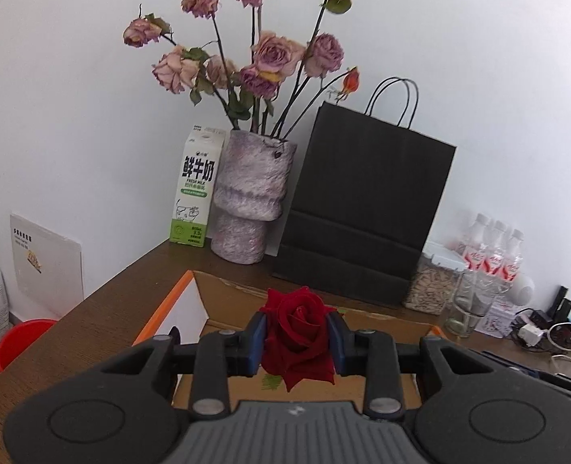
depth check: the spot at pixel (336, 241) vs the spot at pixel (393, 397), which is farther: Looks like the spot at pixel (336, 241).
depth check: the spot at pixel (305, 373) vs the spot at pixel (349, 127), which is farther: Looks like the spot at pixel (349, 127).
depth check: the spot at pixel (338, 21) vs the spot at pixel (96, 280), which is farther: Looks like the spot at pixel (96, 280).
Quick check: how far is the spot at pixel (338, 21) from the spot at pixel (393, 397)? Around 66.9 cm.
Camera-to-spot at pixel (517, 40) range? About 45.0 cm from the camera.
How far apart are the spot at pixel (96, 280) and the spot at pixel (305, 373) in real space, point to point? 85.8 cm or so.
